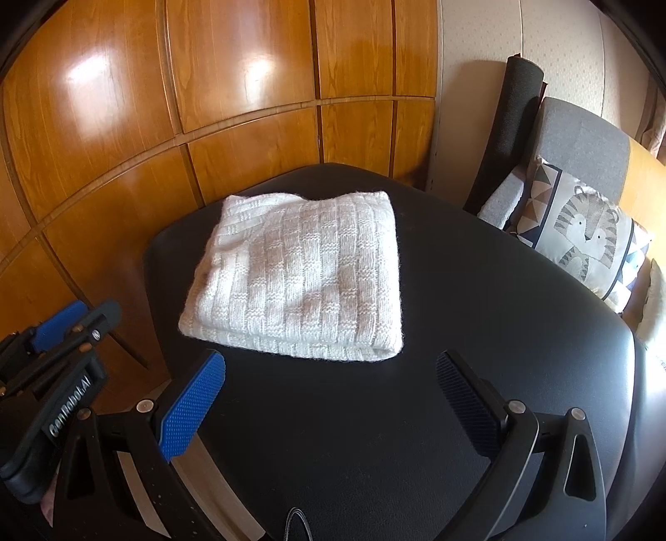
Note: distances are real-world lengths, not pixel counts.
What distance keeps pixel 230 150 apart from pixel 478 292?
572 millimetres

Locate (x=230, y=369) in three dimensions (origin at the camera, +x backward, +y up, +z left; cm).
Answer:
(-23.7, -9.5, 10.1)

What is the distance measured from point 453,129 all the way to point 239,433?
1362 mm

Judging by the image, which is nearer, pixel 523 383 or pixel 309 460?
pixel 309 460

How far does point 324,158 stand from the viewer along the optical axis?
0.723 meters

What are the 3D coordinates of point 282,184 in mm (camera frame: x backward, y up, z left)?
(-555, 214, 106)

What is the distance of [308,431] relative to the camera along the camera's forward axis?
0.192 m

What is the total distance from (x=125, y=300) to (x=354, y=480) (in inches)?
24.28

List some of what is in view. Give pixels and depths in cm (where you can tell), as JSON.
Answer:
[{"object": "tiger cushion", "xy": [583, 237]}, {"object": "white ribbed knit sweater", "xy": [296, 279]}, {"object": "black table", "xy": [375, 416], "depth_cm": 19.9}]

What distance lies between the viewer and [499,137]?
68.9 cm

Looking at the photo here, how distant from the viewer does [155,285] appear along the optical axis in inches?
13.50

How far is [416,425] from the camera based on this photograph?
18.7cm

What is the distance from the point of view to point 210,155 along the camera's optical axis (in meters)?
0.483

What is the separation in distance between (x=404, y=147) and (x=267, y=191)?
2.418ft

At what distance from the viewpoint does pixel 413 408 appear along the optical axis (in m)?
0.201

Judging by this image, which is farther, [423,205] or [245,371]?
[423,205]

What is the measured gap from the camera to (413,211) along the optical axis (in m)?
0.439

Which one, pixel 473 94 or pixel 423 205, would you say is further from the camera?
pixel 473 94
